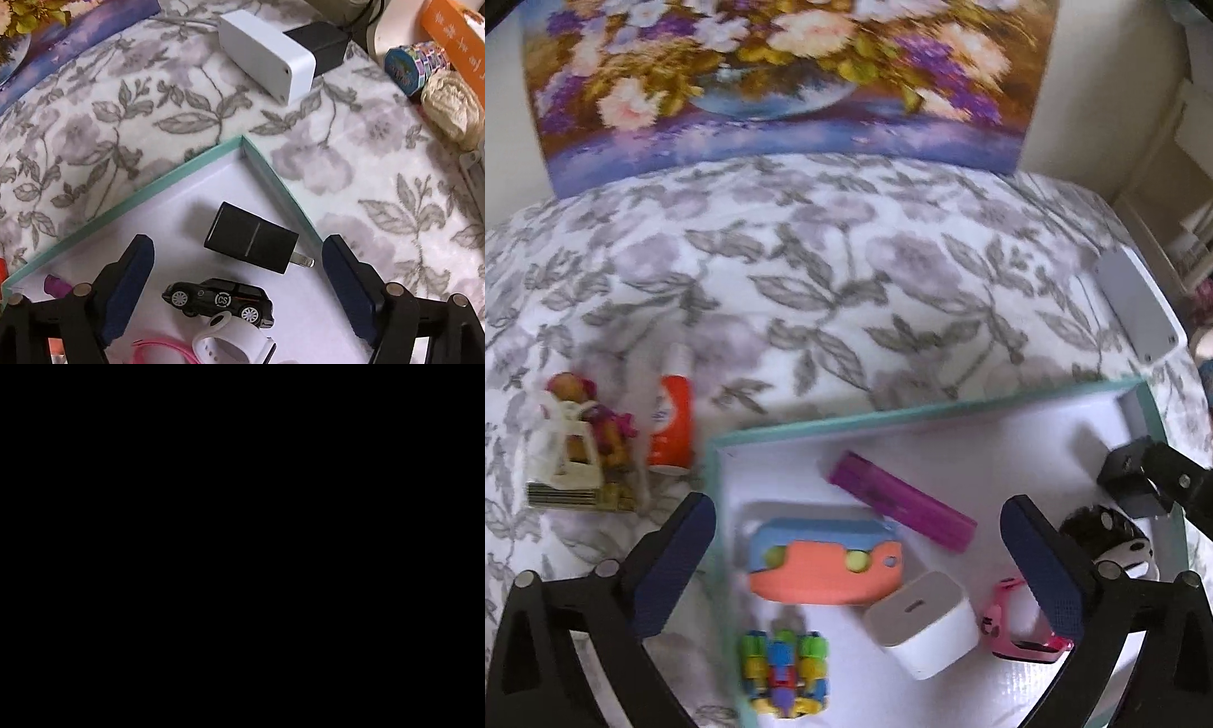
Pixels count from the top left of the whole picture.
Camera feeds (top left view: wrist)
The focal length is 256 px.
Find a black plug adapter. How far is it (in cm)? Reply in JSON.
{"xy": [252, 235], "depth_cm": 14.5}
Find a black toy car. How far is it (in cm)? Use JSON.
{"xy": [220, 298], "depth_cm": 14.0}
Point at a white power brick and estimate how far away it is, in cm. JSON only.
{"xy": [264, 55], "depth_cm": 20.2}
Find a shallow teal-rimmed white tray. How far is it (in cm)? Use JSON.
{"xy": [174, 175], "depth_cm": 18.3}
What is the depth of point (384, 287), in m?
0.070
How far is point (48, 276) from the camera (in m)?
0.175
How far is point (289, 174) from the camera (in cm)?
20.1
